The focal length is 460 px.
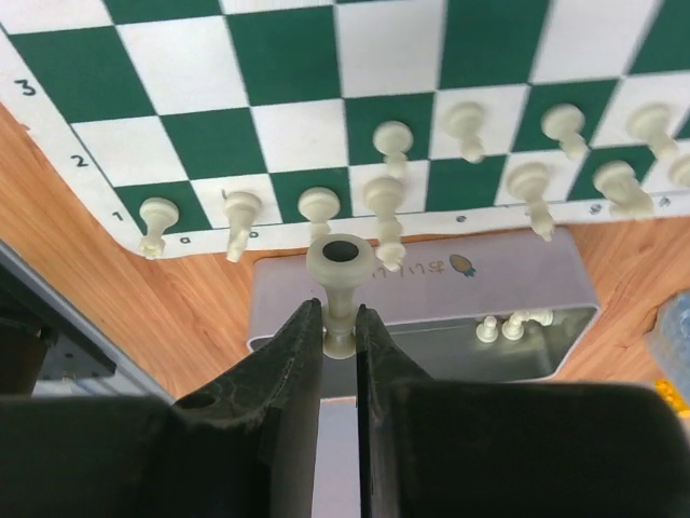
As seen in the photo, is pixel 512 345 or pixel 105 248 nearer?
pixel 105 248

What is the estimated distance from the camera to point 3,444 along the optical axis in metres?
0.032

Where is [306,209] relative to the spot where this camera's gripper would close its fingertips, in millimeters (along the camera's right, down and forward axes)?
(-17, -41, 76)

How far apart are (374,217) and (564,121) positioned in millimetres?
100

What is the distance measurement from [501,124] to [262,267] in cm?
15.2

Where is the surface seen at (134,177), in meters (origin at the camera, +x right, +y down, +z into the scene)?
(-0.096, -0.037, 0.214)

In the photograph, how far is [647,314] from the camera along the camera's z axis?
1.181 feet

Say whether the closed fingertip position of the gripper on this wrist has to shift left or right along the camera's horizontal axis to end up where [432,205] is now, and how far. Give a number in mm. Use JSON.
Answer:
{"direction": "right", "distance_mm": 47}

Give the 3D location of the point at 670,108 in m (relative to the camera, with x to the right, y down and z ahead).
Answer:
(0.139, -0.064, 0.191)

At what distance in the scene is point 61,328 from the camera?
32.0 centimetres

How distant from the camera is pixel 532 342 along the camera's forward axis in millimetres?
338

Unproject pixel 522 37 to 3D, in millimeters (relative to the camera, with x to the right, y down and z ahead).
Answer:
(64, -80, 163)

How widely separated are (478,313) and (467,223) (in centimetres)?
4.9

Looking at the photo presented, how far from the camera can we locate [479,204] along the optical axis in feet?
0.781

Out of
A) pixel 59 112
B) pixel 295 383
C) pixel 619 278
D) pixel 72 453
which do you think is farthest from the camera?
pixel 619 278

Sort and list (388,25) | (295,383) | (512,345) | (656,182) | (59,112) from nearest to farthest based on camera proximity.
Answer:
(295,383) → (388,25) → (59,112) → (656,182) → (512,345)

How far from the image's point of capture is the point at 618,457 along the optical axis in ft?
0.098

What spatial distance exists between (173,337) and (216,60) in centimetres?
24.5

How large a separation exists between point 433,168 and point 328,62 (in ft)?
0.241

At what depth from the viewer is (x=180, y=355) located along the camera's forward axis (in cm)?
38.6

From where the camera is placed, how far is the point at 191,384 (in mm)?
444

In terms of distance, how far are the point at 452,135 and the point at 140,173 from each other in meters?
0.140

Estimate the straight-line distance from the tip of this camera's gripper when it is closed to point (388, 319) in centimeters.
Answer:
9.6

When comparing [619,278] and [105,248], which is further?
[619,278]

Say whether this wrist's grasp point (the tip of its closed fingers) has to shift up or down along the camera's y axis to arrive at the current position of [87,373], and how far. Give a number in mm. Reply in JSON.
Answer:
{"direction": "down", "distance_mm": 77}

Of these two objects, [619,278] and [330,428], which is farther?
[330,428]

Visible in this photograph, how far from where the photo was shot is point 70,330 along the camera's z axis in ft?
1.084
